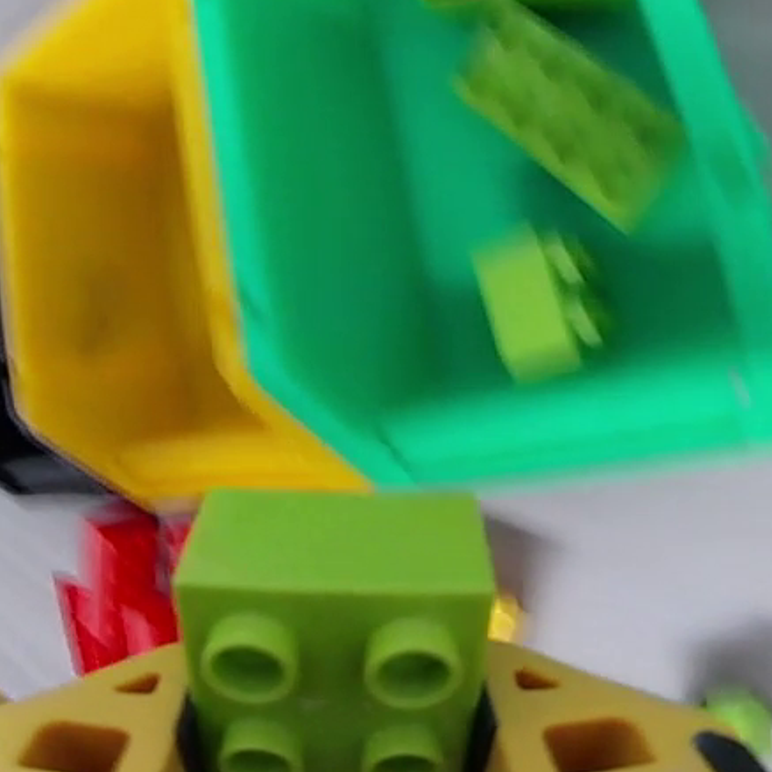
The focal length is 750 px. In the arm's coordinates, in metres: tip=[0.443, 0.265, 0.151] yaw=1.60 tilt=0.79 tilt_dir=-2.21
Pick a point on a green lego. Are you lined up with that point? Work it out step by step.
Green lego: pixel (333, 631)
Spot straight below the gripper: (365, 680)
Error right in the image ~ 0.012 m (measured parallel to the ground, though from here the point appears left of the landing spot)
Error up in the image ~ 0.019 m
Image right, in the arm's axes = (cos(yaw), sin(yaw)) = (cos(1.60), sin(1.60)) = (-0.029, 1.000)
Image up, in the arm's axes = (-sin(yaw), cos(yaw)) = (-1.000, -0.029)
Move = error right * image right + error up * image up = 0.012 * (-0.029, 1.000) + 0.019 * (-1.000, -0.029) = (-0.019, 0.011) m
New position = tip + move = (0.443, 0.265) + (-0.019, 0.011) = (0.424, 0.276) m
Distance to move = sqrt((-0.019)**2 + 0.011**2) = 0.022 m
Lined up (within 0.02 m)? 0.022 >= 0.02, so no
